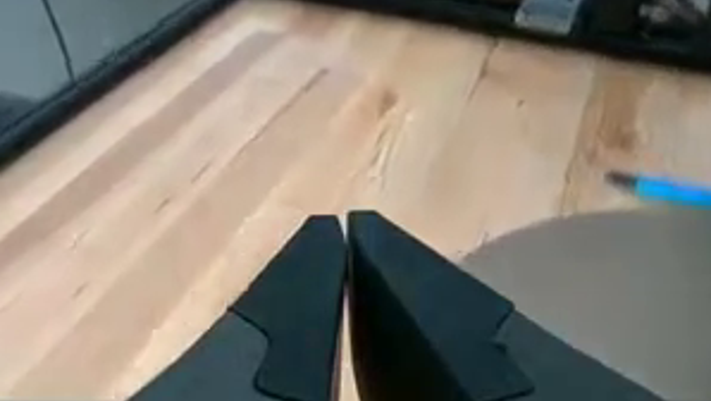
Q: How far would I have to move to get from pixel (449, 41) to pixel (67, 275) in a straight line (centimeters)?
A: Straight line: 43.2 cm.
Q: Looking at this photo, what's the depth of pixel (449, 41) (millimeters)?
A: About 735 mm from the camera.
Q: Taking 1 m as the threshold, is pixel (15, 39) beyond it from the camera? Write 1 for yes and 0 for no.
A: 1
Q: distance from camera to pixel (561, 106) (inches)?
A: Pixel (561, 106) sits about 25.3 in away.
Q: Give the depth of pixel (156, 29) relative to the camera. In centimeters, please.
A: Pixel (156, 29) sits about 69.9 cm away.
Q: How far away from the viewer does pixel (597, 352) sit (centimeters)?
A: That's 43.1 cm.
